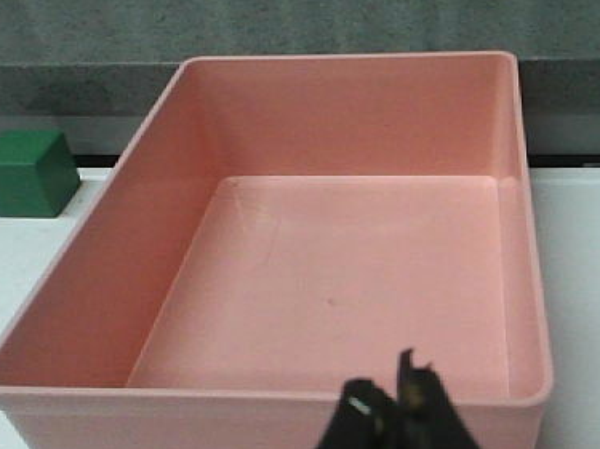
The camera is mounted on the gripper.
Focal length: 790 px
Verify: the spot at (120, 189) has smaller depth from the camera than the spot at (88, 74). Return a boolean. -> True
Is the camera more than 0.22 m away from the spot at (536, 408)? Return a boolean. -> True
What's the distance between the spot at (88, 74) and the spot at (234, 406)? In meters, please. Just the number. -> 0.37
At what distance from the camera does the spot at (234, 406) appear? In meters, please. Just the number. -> 0.32
